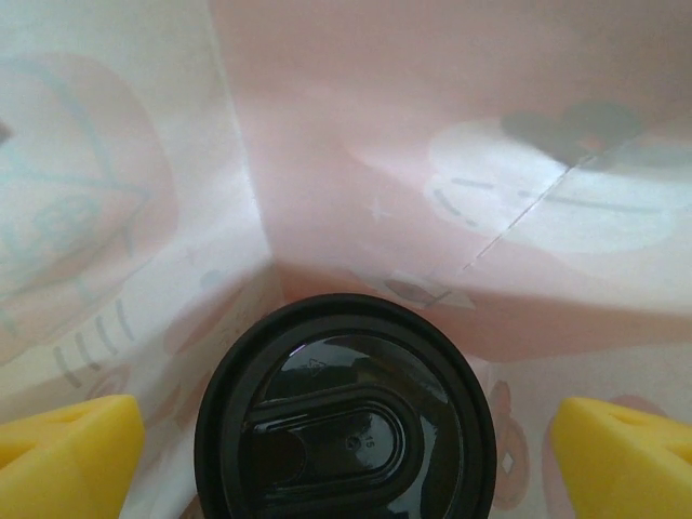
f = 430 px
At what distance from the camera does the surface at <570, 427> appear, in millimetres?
87
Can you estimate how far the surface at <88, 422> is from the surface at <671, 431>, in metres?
0.104
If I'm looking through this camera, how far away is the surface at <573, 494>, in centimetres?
8.7
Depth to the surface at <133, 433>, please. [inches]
3.6
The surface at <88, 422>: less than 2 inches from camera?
No.
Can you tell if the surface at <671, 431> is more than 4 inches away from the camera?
No.
